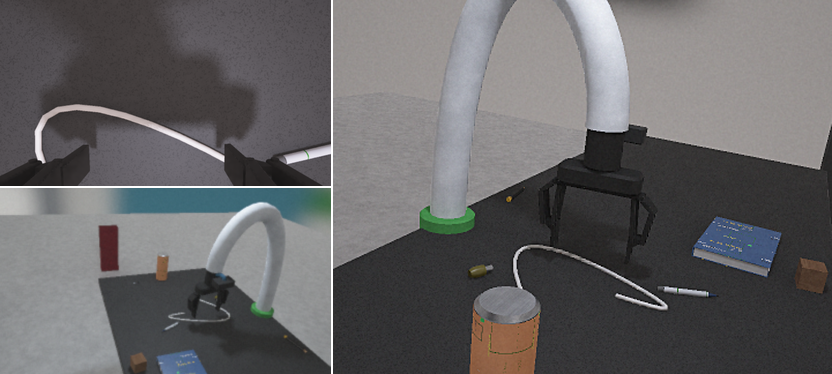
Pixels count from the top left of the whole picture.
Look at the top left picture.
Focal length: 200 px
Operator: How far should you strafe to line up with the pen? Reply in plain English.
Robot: Maybe 13.2 centimeters right.
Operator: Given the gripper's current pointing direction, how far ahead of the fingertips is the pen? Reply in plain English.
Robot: It's 2.1 centimeters.
